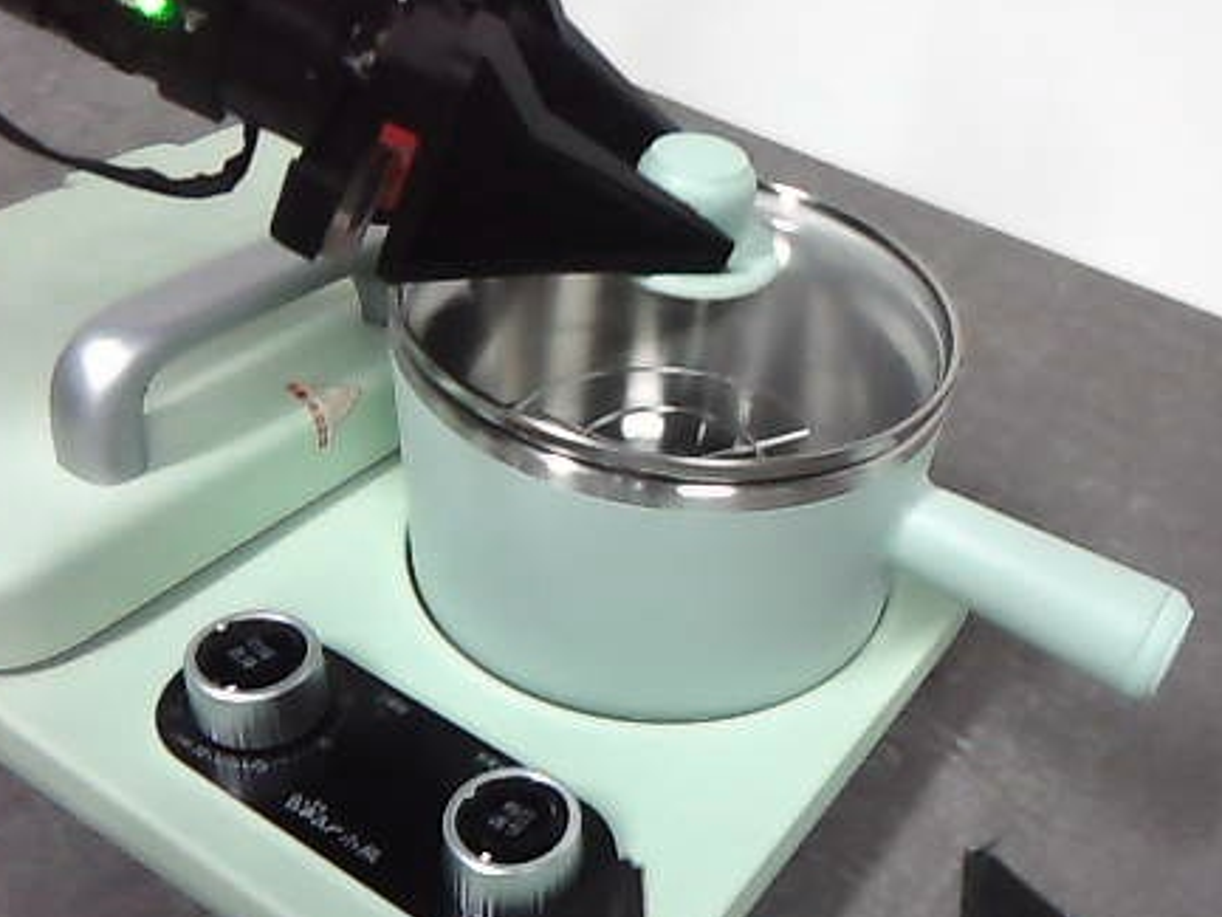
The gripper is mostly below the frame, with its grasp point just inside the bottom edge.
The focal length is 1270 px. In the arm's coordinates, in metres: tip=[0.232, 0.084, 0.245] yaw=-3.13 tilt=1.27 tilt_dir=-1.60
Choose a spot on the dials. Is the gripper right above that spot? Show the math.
Dials: at (515, 847)
Going straight down, the gripper lands: below the image
Error right in the image ~ -0.052 m
Error up in the image ~ 0.121 m
Image right, in the arm's axes = (cos(yaw), sin(yaw)) = (cos(-3.13), sin(-3.13)) = (-1.000, -0.012)
Image up, in the arm's axes = (-sin(yaw), cos(yaw)) = (0.012, -1.000)
Move = error right * image right + error up * image up = -0.052 * (-1.000, -0.012) + 0.121 * (0.012, -1.000) = (0.053, -0.120) m
New position = tip + move = (0.232, 0.084) + (0.053, -0.120) = (0.285, -0.036) m
Length of the move = sqrt(0.053**2 + (-0.120)**2) = 0.131 m
Lined up (within 0.02 m)? 0.131 >= 0.02, so no
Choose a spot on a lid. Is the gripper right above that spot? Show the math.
Lid: at (701, 179)
Going straight down, the gripper lands: below the image
Error right in the image ~ -0.023 m
Error up in the image ~ 0.238 m
Image right, in the arm's axes = (cos(yaw), sin(yaw)) = (cos(-3.13), sin(-3.13)) = (-1.000, -0.012)
Image up, in the arm's axes = (-sin(yaw), cos(yaw)) = (0.012, -1.000)
Move = error right * image right + error up * image up = -0.023 * (-1.000, -0.012) + 0.238 * (0.012, -1.000) = (0.026, -0.238) m
New position = tip + move = (0.232, 0.084) + (0.026, -0.238) = (0.258, -0.154) m
Length of the move = sqrt(0.026**2 + (-0.238)**2) = 0.239 m
Lined up (within 0.02 m)? 0.239 >= 0.02, so no
